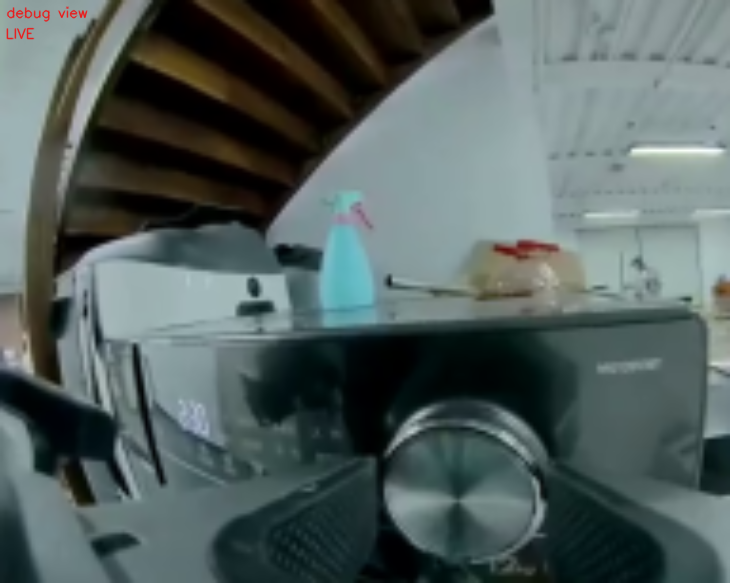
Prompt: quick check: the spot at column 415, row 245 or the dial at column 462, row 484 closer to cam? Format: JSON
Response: {"estimate": "dial at column 462, row 484"}

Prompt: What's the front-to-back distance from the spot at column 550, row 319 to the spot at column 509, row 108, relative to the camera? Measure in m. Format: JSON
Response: {"estimate_m": 1.38}

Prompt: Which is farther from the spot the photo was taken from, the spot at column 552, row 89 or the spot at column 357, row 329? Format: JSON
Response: {"estimate": "spot at column 552, row 89"}

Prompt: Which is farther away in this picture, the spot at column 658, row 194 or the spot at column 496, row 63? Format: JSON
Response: {"estimate": "spot at column 658, row 194"}

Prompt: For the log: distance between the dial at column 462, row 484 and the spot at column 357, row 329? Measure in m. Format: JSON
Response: {"estimate_m": 0.07}

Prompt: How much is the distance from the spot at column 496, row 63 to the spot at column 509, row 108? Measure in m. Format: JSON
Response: {"estimate_m": 0.32}

